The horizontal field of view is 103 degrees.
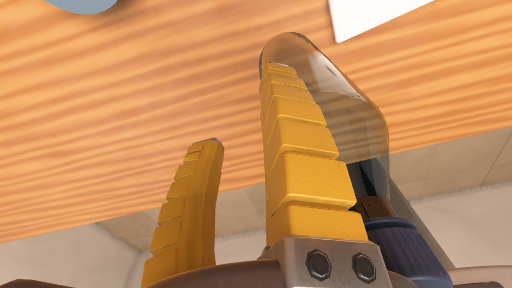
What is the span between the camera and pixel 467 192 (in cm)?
165.3

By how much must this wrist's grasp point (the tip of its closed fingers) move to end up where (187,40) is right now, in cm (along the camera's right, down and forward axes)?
(-9.2, -13.1, 12.7)

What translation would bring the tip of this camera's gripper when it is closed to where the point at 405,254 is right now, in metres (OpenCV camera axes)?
(0.039, 0.035, -0.085)

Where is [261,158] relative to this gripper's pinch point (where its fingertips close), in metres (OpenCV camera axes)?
(0.009, 0.034, 0.263)

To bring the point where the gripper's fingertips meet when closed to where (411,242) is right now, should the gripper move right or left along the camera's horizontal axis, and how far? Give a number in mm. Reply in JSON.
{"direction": "right", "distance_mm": 43}

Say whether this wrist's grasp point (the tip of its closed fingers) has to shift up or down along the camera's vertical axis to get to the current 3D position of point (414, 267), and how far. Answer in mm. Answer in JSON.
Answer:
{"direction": "down", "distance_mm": 37}

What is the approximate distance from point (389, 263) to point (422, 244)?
0.56 inches

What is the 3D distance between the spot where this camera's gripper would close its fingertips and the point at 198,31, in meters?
0.199

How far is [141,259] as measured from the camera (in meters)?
2.103

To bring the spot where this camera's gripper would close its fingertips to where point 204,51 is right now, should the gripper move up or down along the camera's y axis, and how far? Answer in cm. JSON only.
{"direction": "up", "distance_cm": 12.0}

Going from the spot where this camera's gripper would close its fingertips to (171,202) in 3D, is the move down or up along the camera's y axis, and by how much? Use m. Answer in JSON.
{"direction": "down", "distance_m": 0.035}

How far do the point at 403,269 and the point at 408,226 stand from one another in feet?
0.058

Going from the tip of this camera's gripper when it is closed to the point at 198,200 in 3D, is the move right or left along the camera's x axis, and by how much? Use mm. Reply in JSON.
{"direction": "left", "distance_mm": 31}

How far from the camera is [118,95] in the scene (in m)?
0.313

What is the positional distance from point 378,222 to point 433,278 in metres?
0.017

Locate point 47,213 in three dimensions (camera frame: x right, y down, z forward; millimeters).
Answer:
(-502, 167, 494)

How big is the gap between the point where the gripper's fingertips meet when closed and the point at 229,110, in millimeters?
205

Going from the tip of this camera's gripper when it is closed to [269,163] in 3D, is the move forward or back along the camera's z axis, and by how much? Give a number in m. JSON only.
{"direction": "back", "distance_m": 0.077}

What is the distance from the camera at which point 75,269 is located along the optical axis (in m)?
1.578

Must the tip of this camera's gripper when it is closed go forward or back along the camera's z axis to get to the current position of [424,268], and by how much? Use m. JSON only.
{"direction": "back", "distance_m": 0.087}
